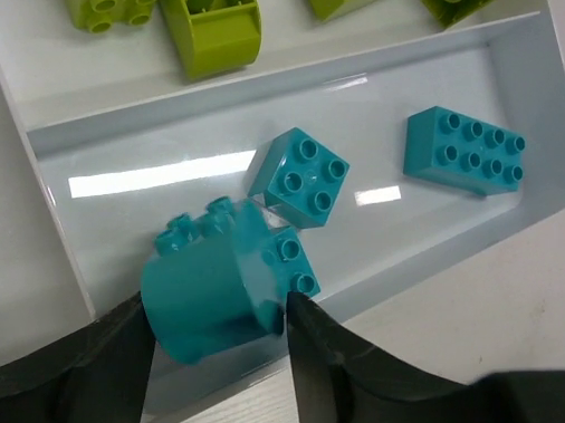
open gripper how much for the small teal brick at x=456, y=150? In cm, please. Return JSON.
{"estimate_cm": 3.6}
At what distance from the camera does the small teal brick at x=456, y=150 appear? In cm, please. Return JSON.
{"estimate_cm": 21.3}
